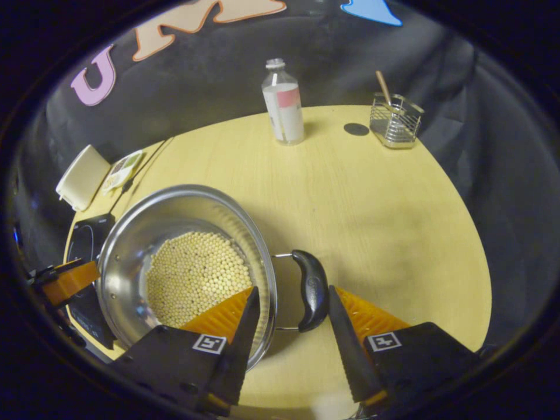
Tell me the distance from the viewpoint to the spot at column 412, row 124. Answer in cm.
Around 26.0cm
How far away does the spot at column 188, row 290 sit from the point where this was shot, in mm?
Around 223mm
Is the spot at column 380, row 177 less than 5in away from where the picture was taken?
No
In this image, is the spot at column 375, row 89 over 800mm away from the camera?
No
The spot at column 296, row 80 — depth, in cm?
Around 24.5cm
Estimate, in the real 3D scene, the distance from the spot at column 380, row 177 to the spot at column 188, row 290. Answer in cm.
Around 36.4cm
